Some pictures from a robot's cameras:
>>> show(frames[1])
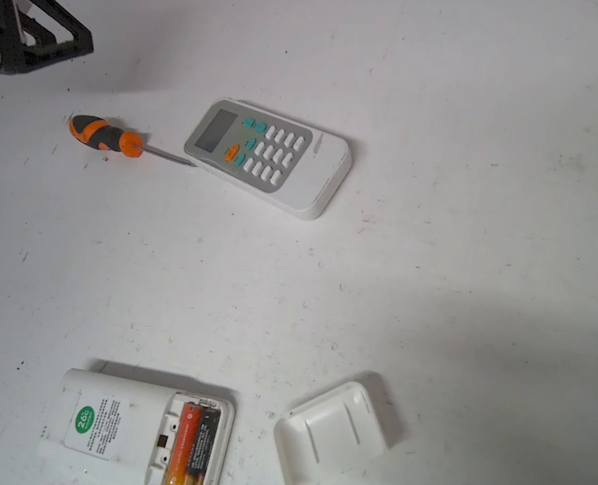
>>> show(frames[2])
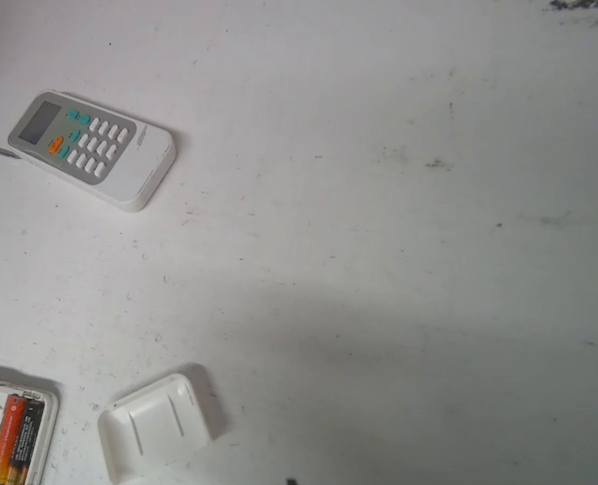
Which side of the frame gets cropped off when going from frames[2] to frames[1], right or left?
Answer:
Right
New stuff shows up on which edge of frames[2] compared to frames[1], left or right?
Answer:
Right
